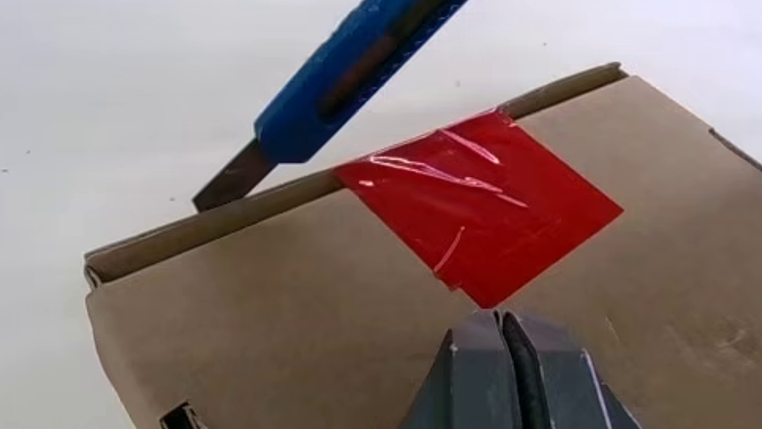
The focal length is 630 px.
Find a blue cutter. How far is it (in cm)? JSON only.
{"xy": [378, 40], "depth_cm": 11.4}
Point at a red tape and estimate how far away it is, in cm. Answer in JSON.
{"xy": [476, 201], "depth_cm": 13.6}
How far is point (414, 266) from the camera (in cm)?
12.0
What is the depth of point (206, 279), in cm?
10.8
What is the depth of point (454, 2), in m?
0.112
